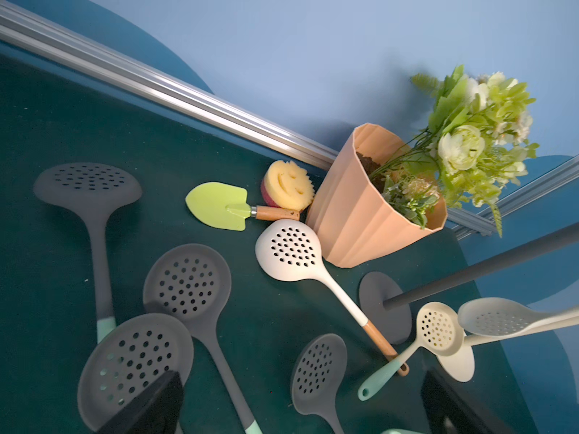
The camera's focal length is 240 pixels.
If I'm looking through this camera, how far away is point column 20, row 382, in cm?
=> about 21.5 centimeters
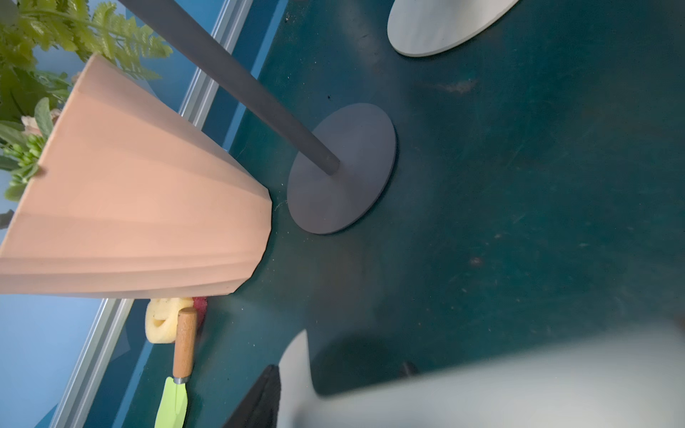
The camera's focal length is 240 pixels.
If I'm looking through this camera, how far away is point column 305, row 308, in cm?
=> about 22.2 centimeters
